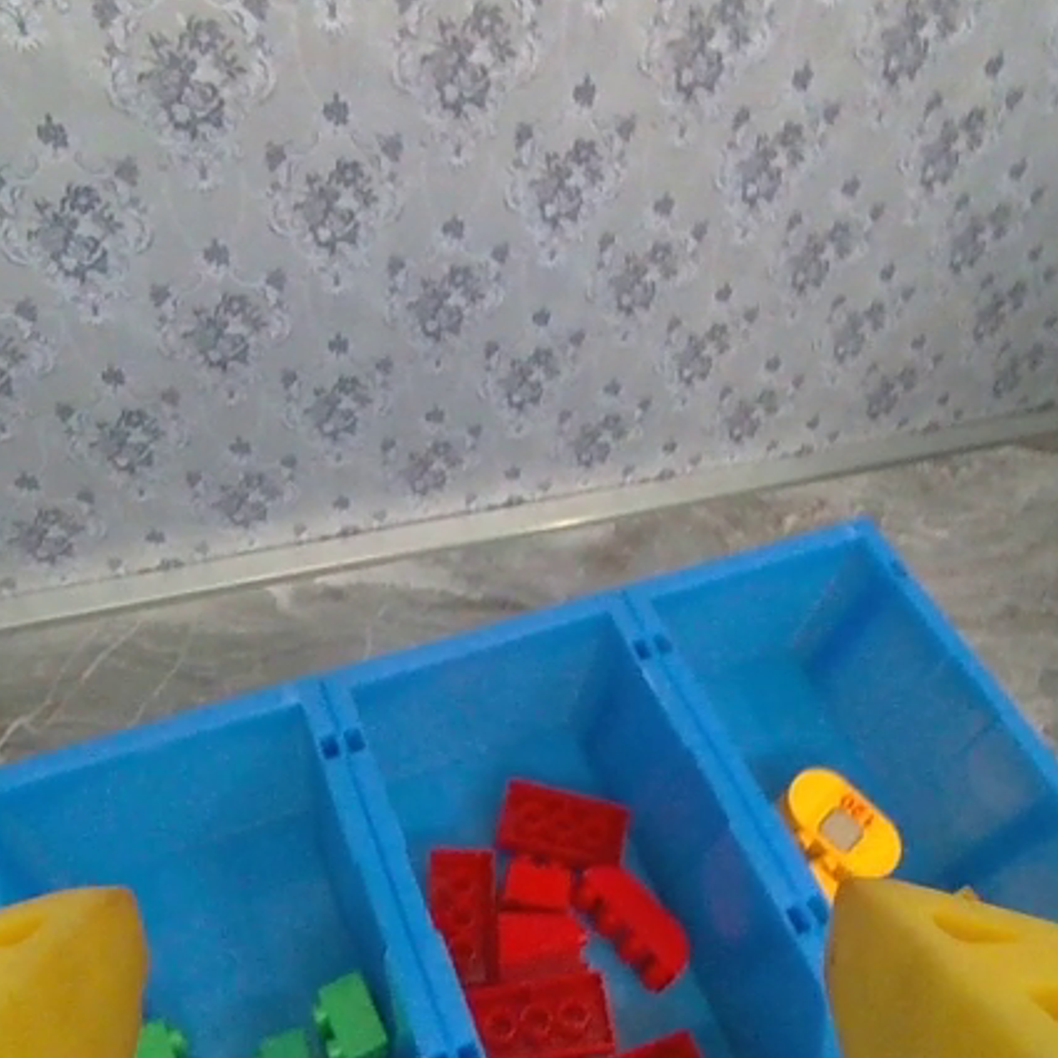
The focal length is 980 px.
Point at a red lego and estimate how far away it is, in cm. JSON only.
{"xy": [558, 825], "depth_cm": 50.0}
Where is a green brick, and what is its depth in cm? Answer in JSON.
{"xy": [352, 1031], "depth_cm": 40.8}
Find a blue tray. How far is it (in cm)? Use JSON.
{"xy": [270, 820], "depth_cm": 50.5}
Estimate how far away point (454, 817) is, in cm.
51.8
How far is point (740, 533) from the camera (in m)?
0.661
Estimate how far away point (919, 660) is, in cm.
50.4
